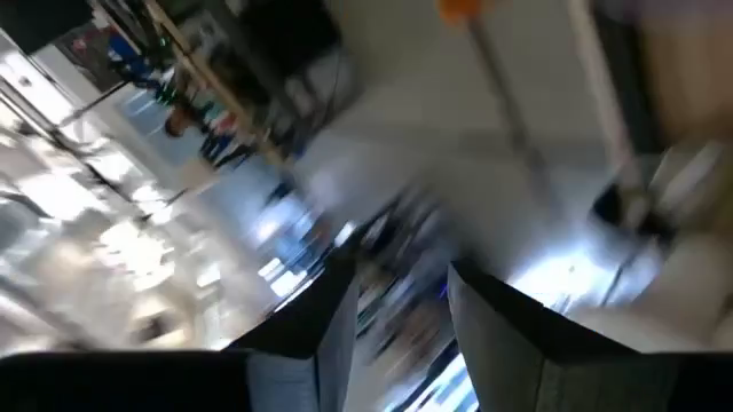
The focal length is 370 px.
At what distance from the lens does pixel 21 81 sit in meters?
3.013

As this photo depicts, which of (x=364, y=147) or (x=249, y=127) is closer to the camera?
(x=249, y=127)

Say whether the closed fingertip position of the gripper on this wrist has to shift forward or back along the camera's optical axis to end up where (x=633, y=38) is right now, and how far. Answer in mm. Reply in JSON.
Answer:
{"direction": "forward", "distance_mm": 139}

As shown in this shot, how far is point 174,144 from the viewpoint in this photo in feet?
10.436

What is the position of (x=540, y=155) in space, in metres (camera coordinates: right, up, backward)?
(0.839, 0.268, -1.823)

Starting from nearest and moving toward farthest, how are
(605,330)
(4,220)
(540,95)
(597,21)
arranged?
1. (605,330)
2. (597,21)
3. (540,95)
4. (4,220)

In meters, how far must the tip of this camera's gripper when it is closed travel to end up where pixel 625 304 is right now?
0.143

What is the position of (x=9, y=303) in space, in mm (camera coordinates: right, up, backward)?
(-2854, -750, -2915)

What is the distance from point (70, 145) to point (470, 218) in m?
3.480

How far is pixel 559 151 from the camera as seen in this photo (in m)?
1.698

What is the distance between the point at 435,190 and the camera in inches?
126.70

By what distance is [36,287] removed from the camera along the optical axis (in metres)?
3.097

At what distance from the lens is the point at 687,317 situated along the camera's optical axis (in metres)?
0.171

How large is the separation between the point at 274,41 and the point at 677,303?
2.406m

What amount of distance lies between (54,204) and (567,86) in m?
3.973

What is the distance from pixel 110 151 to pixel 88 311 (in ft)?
4.749

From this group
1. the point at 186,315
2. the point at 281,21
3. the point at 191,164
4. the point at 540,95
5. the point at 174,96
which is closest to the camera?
the point at 540,95

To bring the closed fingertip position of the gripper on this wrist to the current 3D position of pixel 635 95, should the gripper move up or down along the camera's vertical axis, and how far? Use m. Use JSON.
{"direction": "up", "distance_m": 0.105}

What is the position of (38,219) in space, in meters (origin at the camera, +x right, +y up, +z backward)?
(-2.830, -0.084, -3.132)

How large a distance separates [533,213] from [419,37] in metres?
1.234

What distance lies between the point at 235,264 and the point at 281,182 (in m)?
0.977

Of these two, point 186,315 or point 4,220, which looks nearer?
point 4,220

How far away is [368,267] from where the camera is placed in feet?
11.125

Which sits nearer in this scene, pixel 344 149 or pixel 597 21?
pixel 597 21

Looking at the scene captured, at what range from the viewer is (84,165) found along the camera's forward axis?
10.564ft

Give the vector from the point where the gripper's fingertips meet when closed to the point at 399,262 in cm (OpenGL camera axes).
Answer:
(25.7, -46.7, -328.1)

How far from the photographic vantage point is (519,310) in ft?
0.238
